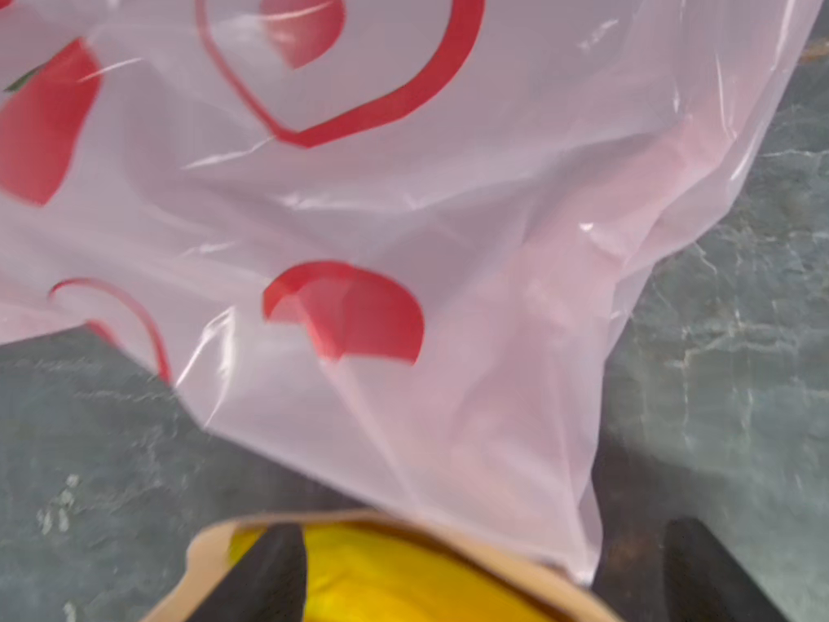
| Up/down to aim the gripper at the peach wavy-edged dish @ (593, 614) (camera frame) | down |
